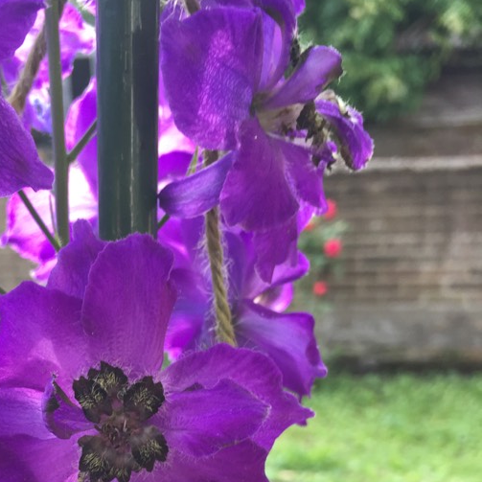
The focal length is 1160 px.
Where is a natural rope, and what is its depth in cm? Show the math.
Position in the image: (218, 278)
Edge pixels: (211, 209), (227, 343)
Size in the image = √((227 − 211)² + (343 − 209)²) = 135 px
True size ≈ 2.9 cm
Depth = focal length × true size / size in the image = 1160 × 2.9 / 135 = 24.9 cm
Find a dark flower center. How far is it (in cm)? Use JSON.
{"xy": [117, 427], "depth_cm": 21.4}
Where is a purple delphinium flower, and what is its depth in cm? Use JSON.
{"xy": [133, 409], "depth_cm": 21.4}
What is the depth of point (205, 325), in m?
0.268
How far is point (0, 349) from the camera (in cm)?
20.9
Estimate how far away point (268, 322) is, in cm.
27.9
